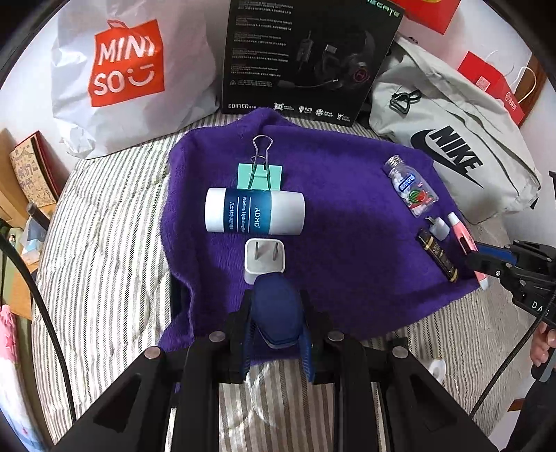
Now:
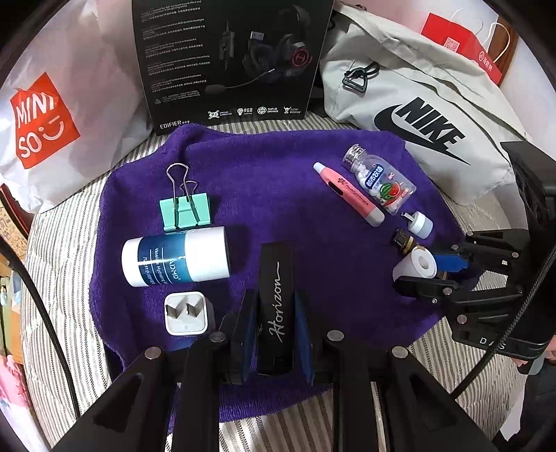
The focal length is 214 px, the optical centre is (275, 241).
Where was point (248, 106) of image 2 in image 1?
[309, 106]
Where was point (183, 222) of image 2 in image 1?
[256, 186]
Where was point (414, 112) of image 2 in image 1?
[444, 137]
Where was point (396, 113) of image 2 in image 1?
[429, 136]
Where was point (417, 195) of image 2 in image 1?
[438, 204]
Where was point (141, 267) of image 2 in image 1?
[226, 210]
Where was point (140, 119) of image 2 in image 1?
[212, 94]
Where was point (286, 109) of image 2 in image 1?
[339, 115]
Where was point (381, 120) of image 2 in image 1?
[416, 140]
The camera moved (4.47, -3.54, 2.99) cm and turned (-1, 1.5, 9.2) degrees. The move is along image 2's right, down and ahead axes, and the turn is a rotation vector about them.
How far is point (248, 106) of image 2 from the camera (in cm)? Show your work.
Same point in image 1: (309, 106)
Lens distortion: too large to triangulate
Depth by eye ≈ 23.2 cm
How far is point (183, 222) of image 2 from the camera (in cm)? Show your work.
Same point in image 1: (256, 186)
Lens distortion: too large to triangulate
Depth by eye ≈ 16.6 cm
